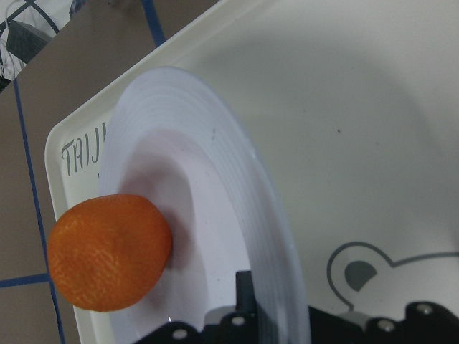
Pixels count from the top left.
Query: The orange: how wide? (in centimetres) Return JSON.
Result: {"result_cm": 6.7}
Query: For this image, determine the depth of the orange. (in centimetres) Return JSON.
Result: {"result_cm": 17.5}
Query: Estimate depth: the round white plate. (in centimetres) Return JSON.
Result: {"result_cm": 17.3}
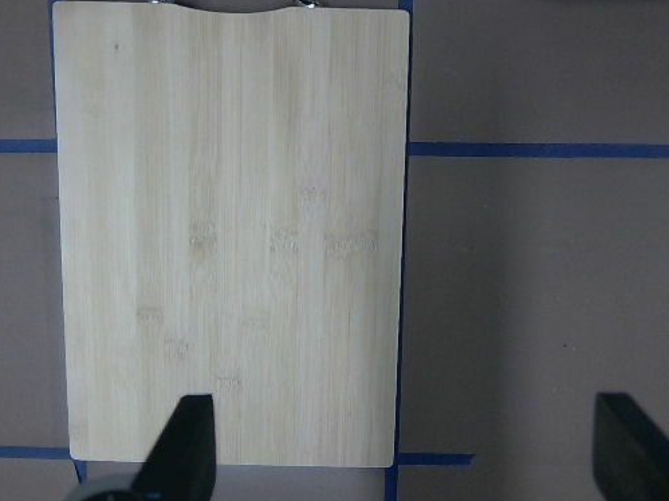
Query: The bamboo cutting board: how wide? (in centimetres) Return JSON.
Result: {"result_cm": 24.0}
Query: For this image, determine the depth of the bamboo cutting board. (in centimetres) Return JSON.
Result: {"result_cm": 43.2}
